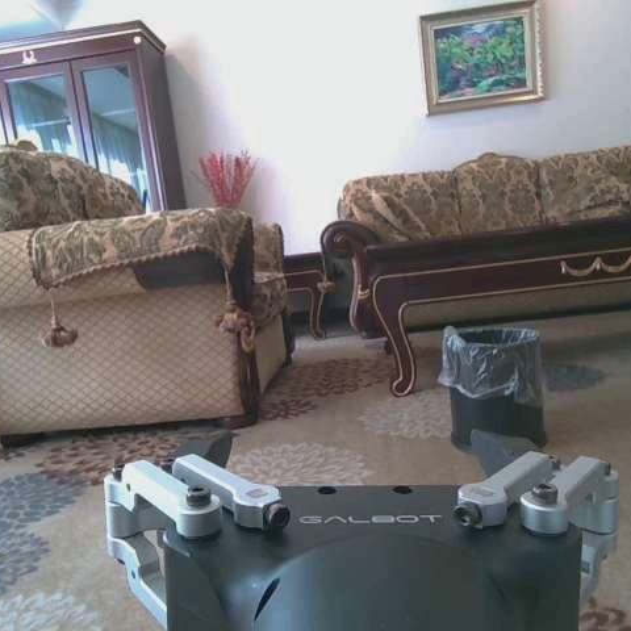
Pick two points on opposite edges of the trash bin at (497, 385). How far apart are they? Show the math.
Real size: about 20.4 cm
Edge pixels: (449, 387), (541, 385)
Apparent size = sqrt((541 - 449)^2 + (387 - 385)^2) = 92 px
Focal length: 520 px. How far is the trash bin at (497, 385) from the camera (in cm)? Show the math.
Distance = focal length * real size / apparent size = 520 * 20.4 / 92 = 115.3 cm
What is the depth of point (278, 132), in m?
3.685
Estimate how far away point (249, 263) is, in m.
1.610
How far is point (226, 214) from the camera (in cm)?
139.3
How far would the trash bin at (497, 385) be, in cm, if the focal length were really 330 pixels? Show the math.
Distance = focal length * real size / apparent size = 330 * 20.4 / 92 = 73.2 cm
